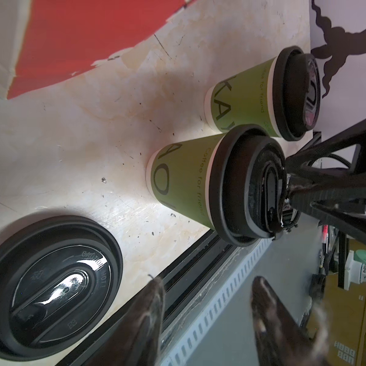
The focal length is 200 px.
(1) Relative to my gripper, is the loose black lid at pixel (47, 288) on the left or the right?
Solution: left
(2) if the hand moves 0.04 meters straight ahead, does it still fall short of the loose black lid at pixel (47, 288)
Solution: No.
